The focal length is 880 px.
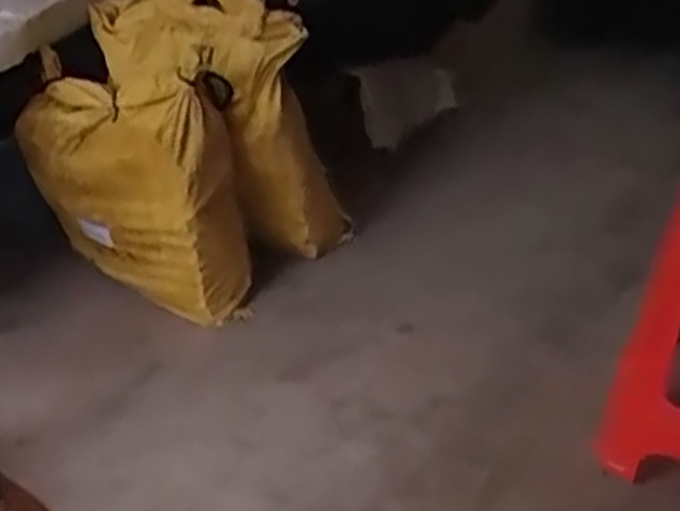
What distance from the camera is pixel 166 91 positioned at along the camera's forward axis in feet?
5.004

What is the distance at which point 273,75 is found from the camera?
62.81 inches

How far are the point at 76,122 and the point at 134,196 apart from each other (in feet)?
0.577

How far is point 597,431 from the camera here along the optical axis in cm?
135.3

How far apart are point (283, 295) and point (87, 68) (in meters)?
0.584

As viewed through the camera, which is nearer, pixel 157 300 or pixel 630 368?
pixel 630 368

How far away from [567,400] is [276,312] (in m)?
0.612

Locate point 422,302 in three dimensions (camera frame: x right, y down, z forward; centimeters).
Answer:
(15.8, 8.9, 167.2)

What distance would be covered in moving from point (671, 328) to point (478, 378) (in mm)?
346

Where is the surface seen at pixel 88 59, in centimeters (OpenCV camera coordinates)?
(-48.8, -38.1, 171.7)

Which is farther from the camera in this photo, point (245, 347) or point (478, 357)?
point (245, 347)

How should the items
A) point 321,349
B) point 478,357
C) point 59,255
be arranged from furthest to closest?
point 59,255
point 321,349
point 478,357

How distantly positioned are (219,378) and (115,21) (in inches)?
28.24

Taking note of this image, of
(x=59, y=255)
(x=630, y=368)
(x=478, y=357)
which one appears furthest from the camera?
(x=59, y=255)

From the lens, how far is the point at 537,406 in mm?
1388

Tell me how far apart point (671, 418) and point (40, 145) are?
3.838 feet

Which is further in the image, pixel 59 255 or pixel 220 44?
pixel 59 255

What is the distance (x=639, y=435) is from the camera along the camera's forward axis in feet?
4.206

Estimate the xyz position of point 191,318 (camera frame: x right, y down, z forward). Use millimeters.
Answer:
(-286, 121, 1701)

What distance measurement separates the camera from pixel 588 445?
53.38 inches

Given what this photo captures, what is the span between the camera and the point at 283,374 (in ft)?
5.273

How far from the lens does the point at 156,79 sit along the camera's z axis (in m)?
1.535

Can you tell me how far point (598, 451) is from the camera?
1339 mm
